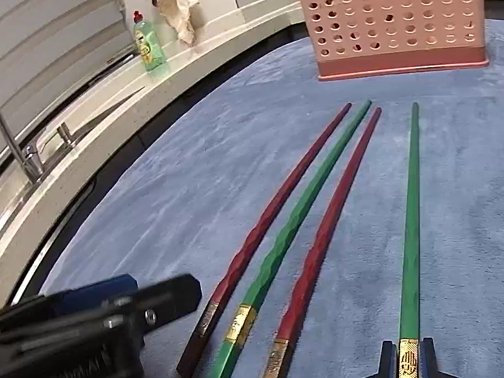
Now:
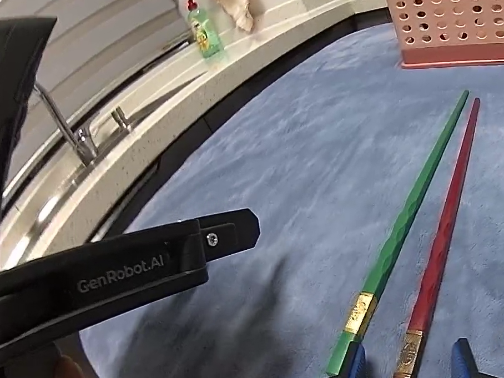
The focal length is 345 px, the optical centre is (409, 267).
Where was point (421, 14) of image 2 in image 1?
[335, 26]
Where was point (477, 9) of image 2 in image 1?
[389, 18]
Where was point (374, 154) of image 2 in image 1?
[274, 169]
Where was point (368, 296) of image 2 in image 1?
[247, 307]
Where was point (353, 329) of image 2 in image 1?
[232, 339]
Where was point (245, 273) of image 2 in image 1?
hidden
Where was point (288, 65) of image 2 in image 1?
[222, 79]
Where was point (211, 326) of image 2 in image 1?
hidden
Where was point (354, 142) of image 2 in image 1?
[259, 158]
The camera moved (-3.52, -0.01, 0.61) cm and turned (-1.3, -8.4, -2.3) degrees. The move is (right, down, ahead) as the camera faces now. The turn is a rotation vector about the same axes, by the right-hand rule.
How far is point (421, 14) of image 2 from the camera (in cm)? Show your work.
Same point in image 1: (335, 26)
Lens distortion: too large to triangulate
Estimated depth ≈ 28.0 cm
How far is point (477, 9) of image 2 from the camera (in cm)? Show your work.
Same point in image 1: (389, 18)
Lens distortion: too large to triangulate
Estimated depth ≈ 25.9 cm
